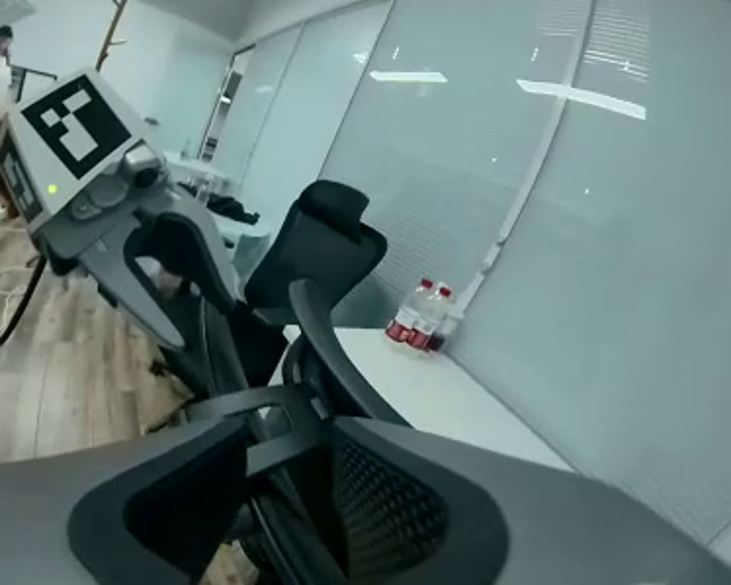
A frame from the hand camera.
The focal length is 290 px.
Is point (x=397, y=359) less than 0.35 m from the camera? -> no
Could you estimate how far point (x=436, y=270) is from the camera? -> roughly 1.1 m
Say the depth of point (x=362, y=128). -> roughly 1.5 m
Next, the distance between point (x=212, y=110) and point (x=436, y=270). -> roughly 4.1 m
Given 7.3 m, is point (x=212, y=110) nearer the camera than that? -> yes
